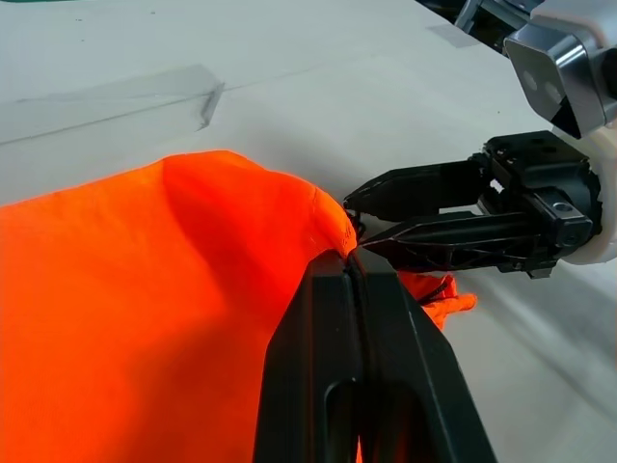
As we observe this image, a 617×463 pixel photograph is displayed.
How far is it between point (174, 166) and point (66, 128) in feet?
0.253

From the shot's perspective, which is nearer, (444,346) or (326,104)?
(444,346)

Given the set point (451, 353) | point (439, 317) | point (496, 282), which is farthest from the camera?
point (496, 282)

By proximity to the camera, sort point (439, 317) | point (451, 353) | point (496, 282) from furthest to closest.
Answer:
point (496, 282)
point (439, 317)
point (451, 353)

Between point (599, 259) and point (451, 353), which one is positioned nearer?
point (451, 353)

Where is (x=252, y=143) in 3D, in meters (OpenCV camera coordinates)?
(-0.033, -0.052, 0.224)

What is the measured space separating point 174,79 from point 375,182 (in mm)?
147

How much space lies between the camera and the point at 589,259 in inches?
6.42

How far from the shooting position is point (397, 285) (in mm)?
74

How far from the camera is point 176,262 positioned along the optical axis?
0.137 metres

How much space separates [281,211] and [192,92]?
156 mm

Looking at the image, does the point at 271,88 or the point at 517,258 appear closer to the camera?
the point at 517,258

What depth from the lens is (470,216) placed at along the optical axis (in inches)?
5.96

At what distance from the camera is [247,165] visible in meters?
0.136

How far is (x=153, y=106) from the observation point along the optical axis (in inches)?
8.57

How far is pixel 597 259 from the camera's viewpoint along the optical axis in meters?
0.161

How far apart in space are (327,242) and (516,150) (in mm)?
118

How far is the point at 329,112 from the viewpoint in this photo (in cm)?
27.6

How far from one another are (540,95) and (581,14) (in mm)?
31

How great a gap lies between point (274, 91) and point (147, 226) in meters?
0.166

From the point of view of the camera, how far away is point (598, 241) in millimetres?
156

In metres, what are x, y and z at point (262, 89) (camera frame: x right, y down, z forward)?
(-0.032, -0.100, 0.268)

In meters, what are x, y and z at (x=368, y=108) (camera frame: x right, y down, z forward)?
(0.048, -0.098, 0.301)
